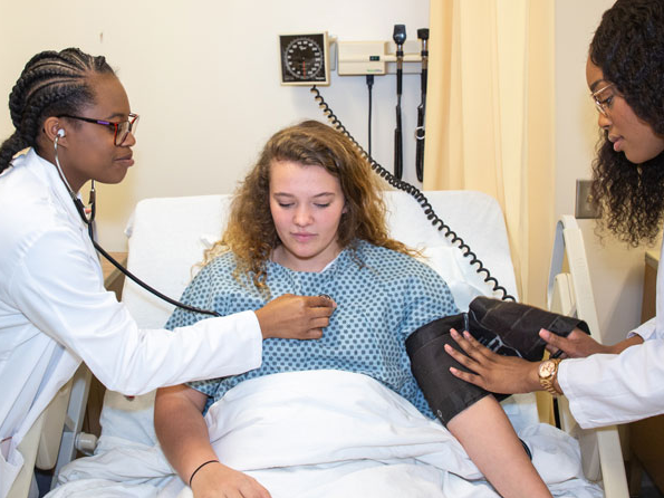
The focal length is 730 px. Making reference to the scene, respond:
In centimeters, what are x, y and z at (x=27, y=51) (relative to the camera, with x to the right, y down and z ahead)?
(-95, -62, 236)

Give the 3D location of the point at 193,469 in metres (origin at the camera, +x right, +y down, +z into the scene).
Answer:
(-0.25, 0.39, 1.32)

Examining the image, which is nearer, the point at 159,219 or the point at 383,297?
the point at 383,297

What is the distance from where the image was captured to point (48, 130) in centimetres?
134

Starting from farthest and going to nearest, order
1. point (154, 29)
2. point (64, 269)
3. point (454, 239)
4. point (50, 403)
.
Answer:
point (154, 29) → point (454, 239) → point (50, 403) → point (64, 269)

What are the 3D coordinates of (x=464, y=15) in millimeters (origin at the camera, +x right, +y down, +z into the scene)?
(352, -619, 1930)

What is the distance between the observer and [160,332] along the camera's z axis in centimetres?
135

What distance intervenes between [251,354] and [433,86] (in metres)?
1.11

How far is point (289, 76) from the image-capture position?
2.32 metres

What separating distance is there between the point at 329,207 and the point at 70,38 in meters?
1.26

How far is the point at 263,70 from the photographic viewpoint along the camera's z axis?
238cm

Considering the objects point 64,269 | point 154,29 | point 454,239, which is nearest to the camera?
point 64,269

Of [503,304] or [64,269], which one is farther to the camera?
[503,304]

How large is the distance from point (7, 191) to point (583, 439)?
1.24m

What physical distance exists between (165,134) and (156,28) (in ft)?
1.08

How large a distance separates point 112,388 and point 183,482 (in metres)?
0.26

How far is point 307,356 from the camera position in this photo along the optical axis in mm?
1534

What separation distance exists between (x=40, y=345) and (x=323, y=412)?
1.72 feet

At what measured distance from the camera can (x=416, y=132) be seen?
7.75ft

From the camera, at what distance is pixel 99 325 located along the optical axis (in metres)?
1.25

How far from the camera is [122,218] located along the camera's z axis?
249cm

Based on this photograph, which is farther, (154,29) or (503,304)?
(154,29)

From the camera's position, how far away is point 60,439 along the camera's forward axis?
5.26 feet
